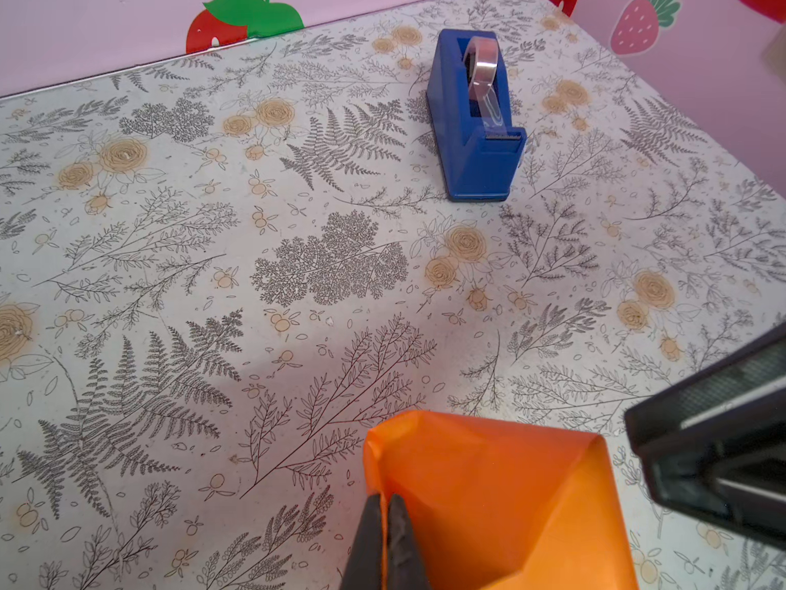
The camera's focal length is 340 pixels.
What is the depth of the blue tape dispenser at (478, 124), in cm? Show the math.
True size ≈ 15.8 cm
Edge pixels: (457, 30), (495, 200)
Apparent size = √((495 - 457)² + (200 - 30)²) = 174 px
Distance = focal length · true size / apparent size = 340 · 15.8 / 174 = 30.9 cm
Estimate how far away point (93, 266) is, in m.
0.265
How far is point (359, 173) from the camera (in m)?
0.332
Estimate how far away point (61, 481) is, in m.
0.210
